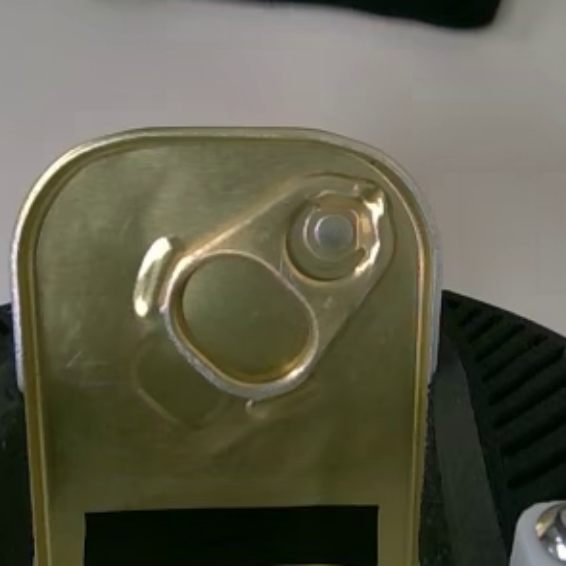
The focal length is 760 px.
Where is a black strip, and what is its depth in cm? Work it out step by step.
Position in the image: (235, 542)
Endpoints: (84, 544), (376, 536)
Size in pixels = √((376 − 84)² + (544 − 536)²) = 292 px
Actual size ≈ 3.8 cm
Distance from the camera = focal length × actual size / size in pixels = 760 × 3.8 / 292 = 9.9 cm
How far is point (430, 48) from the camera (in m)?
0.262
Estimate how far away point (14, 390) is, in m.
0.094
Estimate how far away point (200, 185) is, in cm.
9.5
